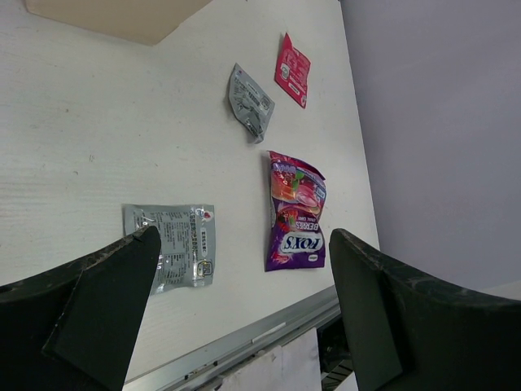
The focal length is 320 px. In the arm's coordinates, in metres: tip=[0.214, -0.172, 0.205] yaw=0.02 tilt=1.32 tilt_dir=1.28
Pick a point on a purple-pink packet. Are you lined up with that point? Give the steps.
Purple-pink packet: pixel (295, 213)
Spot straight below the gripper: (76, 259)
Offset right in the image ≈ 0.279 m
Offset up in the image ≈ 0.084 m
Image right, in the arm's axes = (cos(yaw), sin(yaw)) = (cos(0.02), sin(0.02)) = (1.000, 0.020)
Image up, in the arm's axes = (-sin(yaw), cos(yaw)) = (-0.020, 1.000)
Move = offset right × image right + offset up × image up = 0.279 × (1.000, 0.020) + 0.084 × (-0.020, 1.000) = (0.277, 0.090) m
New position = tip + move = (0.214, -0.172) + (0.277, 0.090) = (0.491, -0.082) m
Length of the move = √(0.277² + 0.090²) = 0.291 m
Lined up (within 0.02 m)? 0.291 ≥ 0.02, so no
